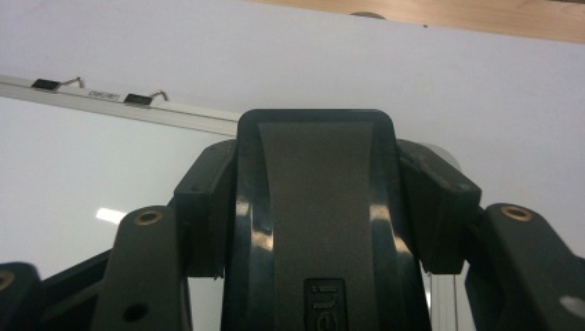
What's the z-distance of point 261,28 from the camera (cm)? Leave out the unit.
25.7
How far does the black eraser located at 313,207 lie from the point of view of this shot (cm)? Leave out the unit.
8.1
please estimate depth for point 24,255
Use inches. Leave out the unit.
5.9
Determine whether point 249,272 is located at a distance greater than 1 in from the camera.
yes
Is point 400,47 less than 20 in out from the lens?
yes
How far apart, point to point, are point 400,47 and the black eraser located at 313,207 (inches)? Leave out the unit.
8.3
